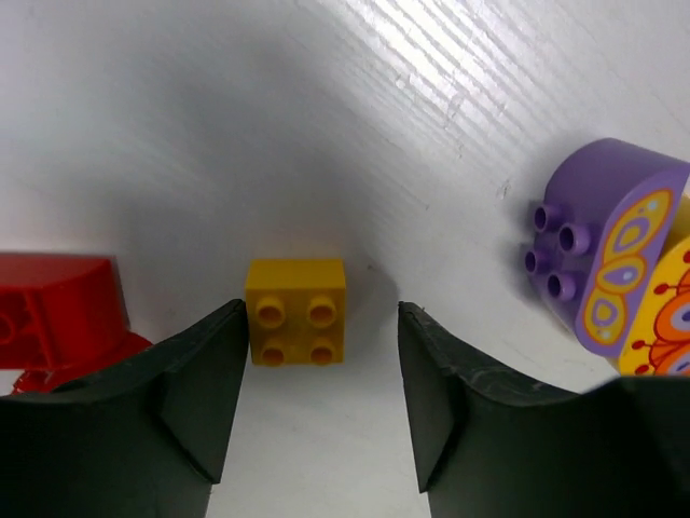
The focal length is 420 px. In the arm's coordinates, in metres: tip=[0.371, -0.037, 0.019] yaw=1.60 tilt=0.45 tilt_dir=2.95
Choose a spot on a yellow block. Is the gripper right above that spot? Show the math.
Yellow block: pixel (295, 296)
Going straight down, the gripper lands at: (321, 310)
Offset right in the picture ≈ -0.009 m
Offset up in the picture ≈ 0.013 m
Picture right, in the arm's axes = (cos(yaw), sin(yaw)) = (cos(1.60), sin(1.60)) = (-0.029, 1.000)
Picture up, in the arm's axes = (-sin(yaw), cos(yaw)) = (-1.000, -0.029)
Move = offset right * picture right + offset up * picture up = -0.009 * (-0.029, 1.000) + 0.013 * (-1.000, -0.029) = (-0.013, -0.009) m
New position = tip + move = (0.371, -0.037) + (-0.013, -0.009) = (0.358, -0.046) m
Distance to move = sqrt((-0.013)^2 + (-0.009)^2) = 0.016 m
Lined up (within 0.02 m)? 0.016 < 0.02, so yes
